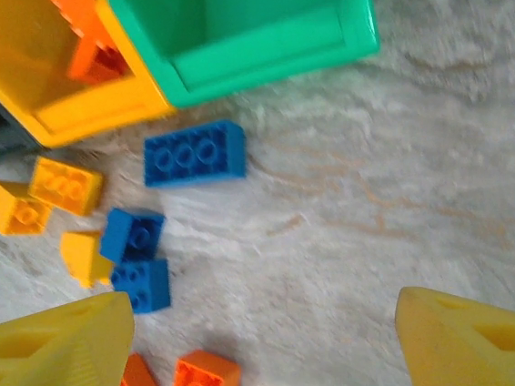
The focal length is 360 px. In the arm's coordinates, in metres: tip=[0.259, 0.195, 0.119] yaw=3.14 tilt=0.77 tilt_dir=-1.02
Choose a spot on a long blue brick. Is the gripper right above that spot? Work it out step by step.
Long blue brick: at (194, 154)
Spot straight below the gripper: (356, 273)
Error right in the image: about -0.084 m
Error up in the image: about 0.070 m
Image right, in the arm's axes = (cos(yaw), sin(yaw)) = (cos(3.14), sin(3.14)) = (-1.000, 0.002)
Image up, in the arm's axes = (-sin(yaw), cos(yaw)) = (-0.002, -1.000)
Move = error right * image right + error up * image up = -0.084 * (-1.000, 0.002) + 0.070 * (-0.002, -1.000) = (0.084, -0.070) m
New position = tip + move = (0.259, 0.195) + (0.084, -0.070) = (0.343, 0.125) m
Distance to move = sqrt(0.084^2 + (-0.070)^2) = 0.109 m
Lined up (within 0.02 m)? 0.109 >= 0.02, so no
